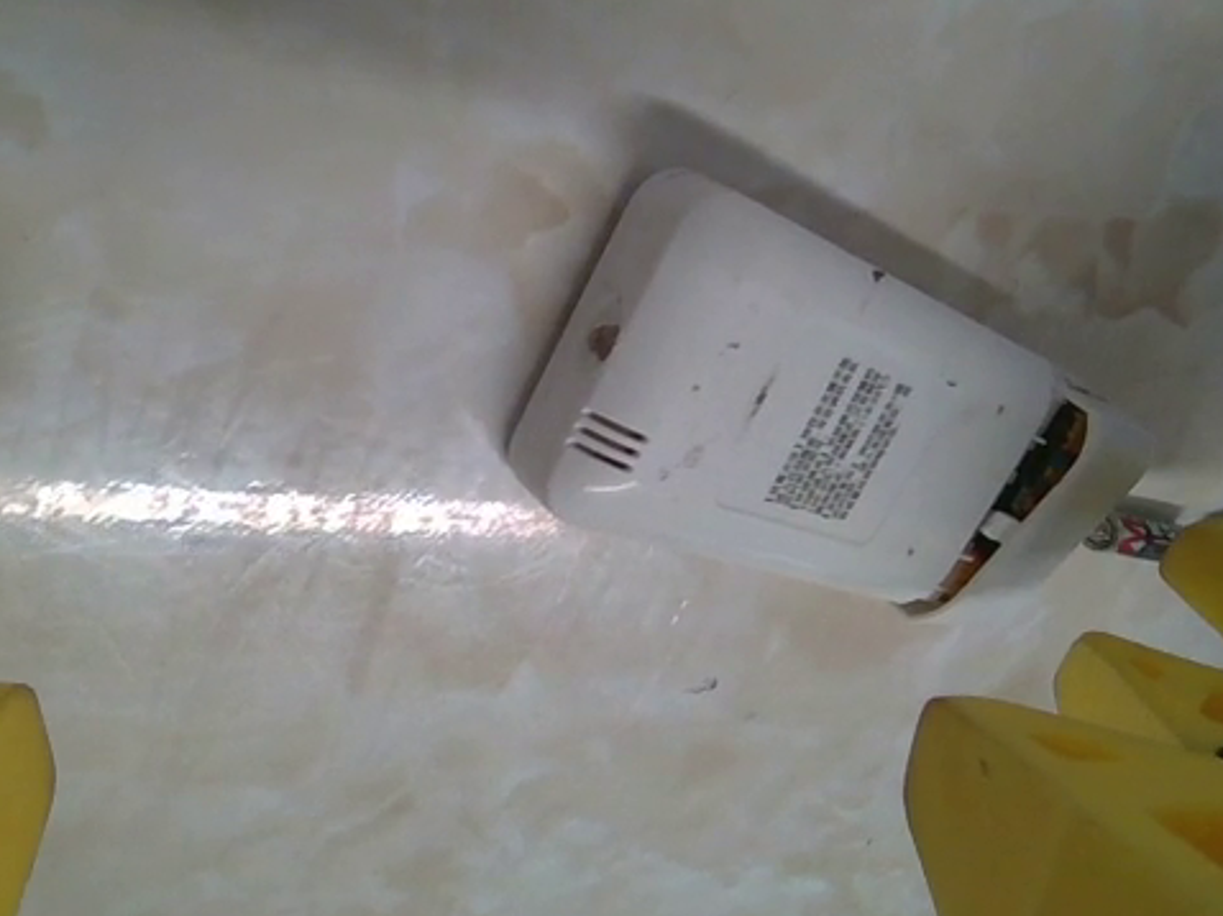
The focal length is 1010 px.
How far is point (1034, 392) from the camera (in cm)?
17.8
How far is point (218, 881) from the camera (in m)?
0.17
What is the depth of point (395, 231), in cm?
13.4
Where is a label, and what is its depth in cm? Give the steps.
Location: (850, 431)
Edge pixels: (805, 511), (882, 372)
Apparent span = √((882 - 805)² + (511 - 372)²) = 159 px
Actual span ≈ 2.5 cm
Distance = focal length × actual span / apparent span = 1010 × 2.5 / 159 = 15.9 cm
